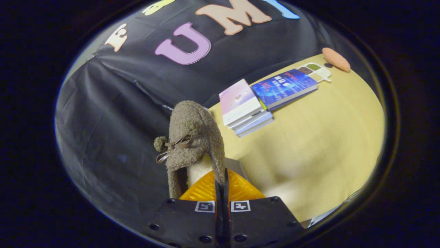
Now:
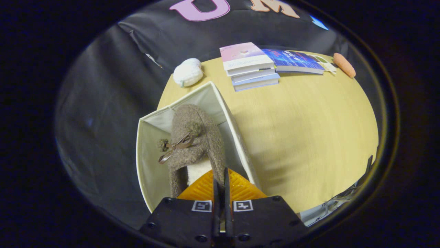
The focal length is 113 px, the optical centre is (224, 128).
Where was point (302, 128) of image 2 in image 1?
[298, 158]
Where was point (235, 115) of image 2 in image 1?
[243, 157]
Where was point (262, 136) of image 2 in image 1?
[264, 172]
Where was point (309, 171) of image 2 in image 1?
[308, 193]
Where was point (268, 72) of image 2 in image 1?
[261, 114]
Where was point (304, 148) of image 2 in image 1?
[300, 176]
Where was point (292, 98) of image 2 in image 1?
[286, 132]
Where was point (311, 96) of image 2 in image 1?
[306, 122]
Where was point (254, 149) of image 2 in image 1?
[259, 182]
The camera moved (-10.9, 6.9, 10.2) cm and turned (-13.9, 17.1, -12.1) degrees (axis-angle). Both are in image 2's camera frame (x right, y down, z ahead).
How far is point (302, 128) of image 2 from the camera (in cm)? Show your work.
In image 1: (298, 158)
Lens distortion: too large to triangulate
Depth ≈ 26.9 cm
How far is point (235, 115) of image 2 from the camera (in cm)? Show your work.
In image 1: (243, 157)
Lens distortion: too large to triangulate
Depth ≈ 34.4 cm
